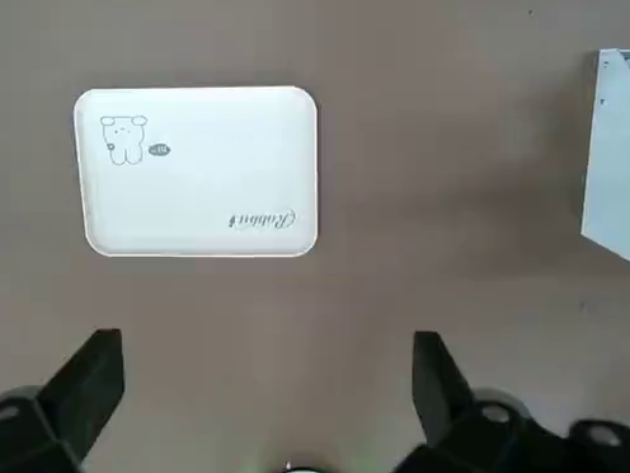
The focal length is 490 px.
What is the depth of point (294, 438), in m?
0.718
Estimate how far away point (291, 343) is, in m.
0.688
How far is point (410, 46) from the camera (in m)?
0.605
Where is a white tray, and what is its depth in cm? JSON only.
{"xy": [194, 172], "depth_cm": 64.2}
